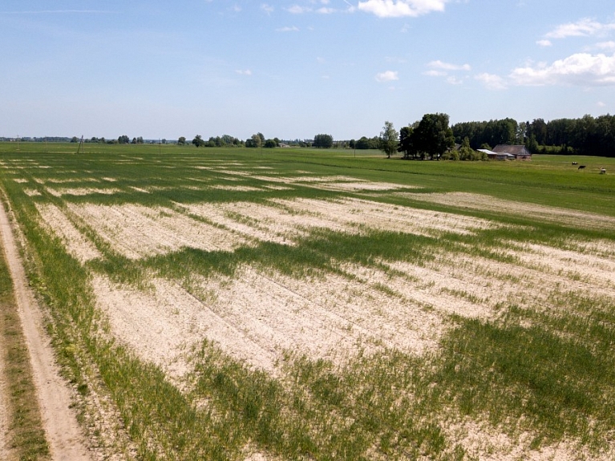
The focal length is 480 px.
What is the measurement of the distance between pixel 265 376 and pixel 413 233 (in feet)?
44.6

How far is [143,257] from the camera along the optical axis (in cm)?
1480

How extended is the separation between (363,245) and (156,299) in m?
8.45

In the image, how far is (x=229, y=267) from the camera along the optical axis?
46.0 ft

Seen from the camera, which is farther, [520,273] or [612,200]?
[612,200]

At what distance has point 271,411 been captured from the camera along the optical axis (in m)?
6.66

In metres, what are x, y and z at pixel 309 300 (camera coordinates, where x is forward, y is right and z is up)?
(11.50, 0.04, -1.67)

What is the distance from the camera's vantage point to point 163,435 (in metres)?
6.06

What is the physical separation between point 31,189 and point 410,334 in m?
29.1

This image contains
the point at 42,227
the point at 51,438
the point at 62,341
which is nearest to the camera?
the point at 51,438

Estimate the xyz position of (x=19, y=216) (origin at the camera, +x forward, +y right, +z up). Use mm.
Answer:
(20885, -12493, 591)

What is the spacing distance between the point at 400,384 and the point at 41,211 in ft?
67.6

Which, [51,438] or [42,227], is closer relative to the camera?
[51,438]

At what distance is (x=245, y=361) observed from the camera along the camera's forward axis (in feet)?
26.9

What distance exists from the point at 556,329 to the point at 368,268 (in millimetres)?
5585

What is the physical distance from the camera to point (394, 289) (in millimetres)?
12576

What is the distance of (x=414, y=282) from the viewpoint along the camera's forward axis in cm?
1319

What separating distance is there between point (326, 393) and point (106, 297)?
638cm

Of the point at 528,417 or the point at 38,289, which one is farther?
the point at 38,289

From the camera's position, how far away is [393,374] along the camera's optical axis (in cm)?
793

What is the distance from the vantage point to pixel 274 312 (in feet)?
35.0

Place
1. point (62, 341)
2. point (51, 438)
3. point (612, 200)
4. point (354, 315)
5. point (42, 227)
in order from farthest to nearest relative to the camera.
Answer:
point (612, 200), point (42, 227), point (354, 315), point (62, 341), point (51, 438)

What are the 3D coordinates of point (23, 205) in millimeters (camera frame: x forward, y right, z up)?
(23809, -14044, 1229)
